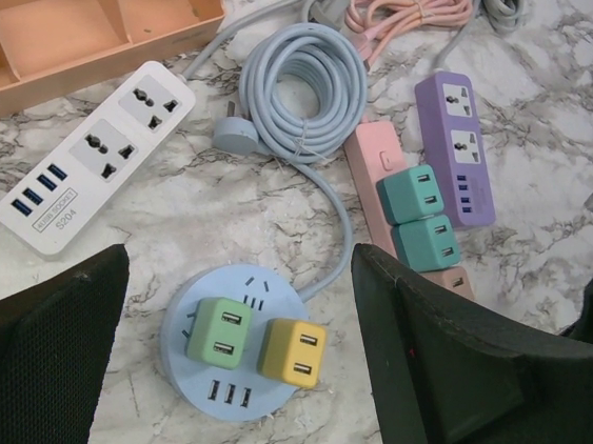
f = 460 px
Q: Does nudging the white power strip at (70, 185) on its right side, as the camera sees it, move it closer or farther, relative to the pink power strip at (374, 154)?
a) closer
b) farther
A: b
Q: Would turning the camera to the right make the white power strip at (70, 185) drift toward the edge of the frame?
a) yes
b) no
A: a
